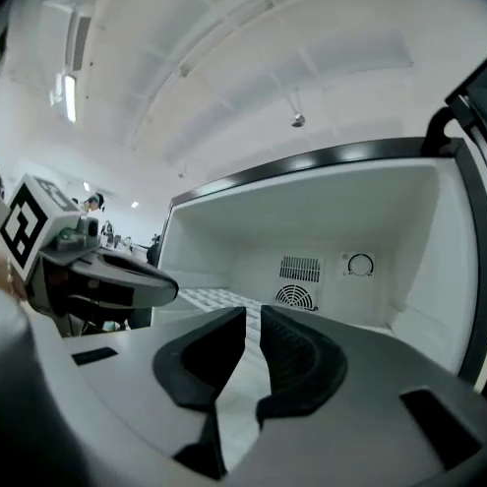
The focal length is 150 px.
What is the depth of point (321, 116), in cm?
185.9
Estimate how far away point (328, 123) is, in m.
1.937
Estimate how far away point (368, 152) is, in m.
0.089
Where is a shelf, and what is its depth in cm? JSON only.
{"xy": [206, 298], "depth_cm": 25.7}
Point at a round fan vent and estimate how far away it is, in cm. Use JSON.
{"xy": [298, 296], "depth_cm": 28.4}
